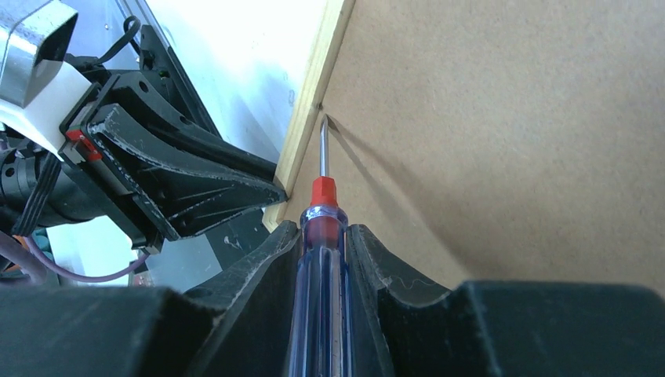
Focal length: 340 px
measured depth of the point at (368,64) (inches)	7.4
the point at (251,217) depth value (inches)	12.7
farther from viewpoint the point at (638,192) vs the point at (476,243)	point at (476,243)
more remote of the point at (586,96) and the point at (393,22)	point at (393,22)
